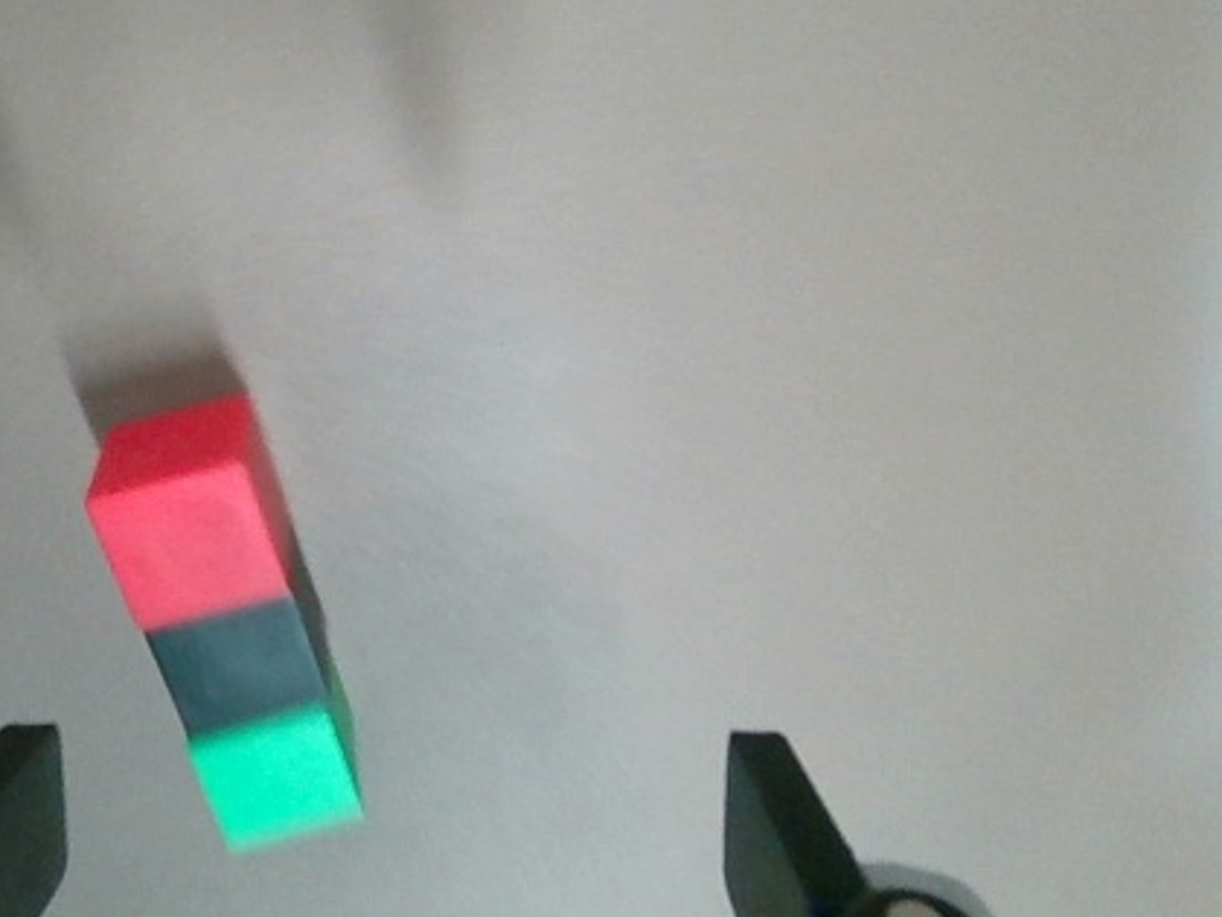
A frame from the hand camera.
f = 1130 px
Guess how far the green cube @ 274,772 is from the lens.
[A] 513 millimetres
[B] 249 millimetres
B

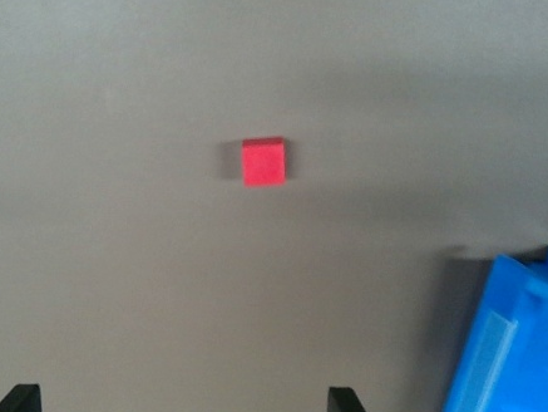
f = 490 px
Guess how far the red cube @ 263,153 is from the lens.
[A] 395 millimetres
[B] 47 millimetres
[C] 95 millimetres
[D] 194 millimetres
A

